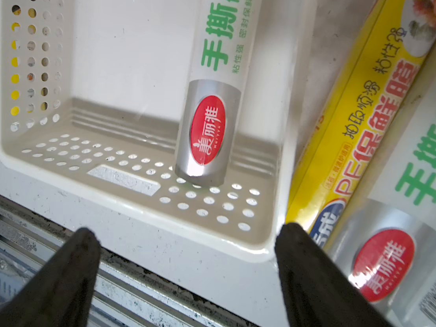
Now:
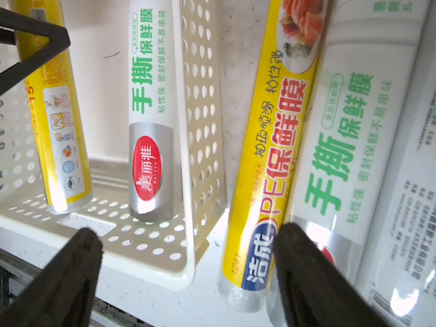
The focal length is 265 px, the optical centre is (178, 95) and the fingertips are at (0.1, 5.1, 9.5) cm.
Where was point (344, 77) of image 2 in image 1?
out of view
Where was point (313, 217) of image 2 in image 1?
[401, 205]
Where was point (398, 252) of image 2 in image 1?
out of view
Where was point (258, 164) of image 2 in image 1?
[346, 145]
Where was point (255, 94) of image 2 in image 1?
[354, 71]
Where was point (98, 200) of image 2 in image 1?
[126, 153]
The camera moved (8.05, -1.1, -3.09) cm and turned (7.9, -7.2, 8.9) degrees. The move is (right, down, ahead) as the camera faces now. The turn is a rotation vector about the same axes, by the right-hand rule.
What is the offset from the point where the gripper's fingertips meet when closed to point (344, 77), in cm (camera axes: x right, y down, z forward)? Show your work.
In image 1: out of view, so can't triangulate
Depth by eye ~ 15.3 cm
Right of the camera = (x - centre x) * depth / focal length = (344 - 178) * 15.3 / 265 = 9.6 cm
Down from the camera = (y - centre y) * depth / focal length = (77 - 95) * 15.3 / 265 = -1.0 cm
From the fingertips = (right, down, depth) - fingertips = (9.6, -1.0, 15.3) - (0.1, 5.1, 9.5) = (9.5, -6.1, 5.8) cm
If I closed now, would that point be between the fingertips? no
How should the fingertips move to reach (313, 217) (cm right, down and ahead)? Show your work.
In image 1: (401, 205)
Lens distortion: small
With the camera's turn undone = (401, 205) rotated by (-7.9, 7.2, -8.9) degrees = (505, 222)
Parallax in x = 505 - 313 = 192 px
Pixels from centre = 505 - 178 = 327 px
Depth = (focal length * move right - pixels from centre * move ahead) / parallax = (265 * 8.05 - 327 * (-3.09)) / 192 = (2133.25 - (-1010.43)) / 192 = 3143.68 / 192 = 16.4 cm
Right of the camera ~ 8.4 cm
Down from the camera ~ 7.1 cm
From the fingertips = (right, down, depth) - fingertips = (8.4, 7.1, 16.4) - (0.1, 5.1, 9.5) = (8.3, 2.0, 6.9) cm
If I closed now, would that point be between the fingertips? no
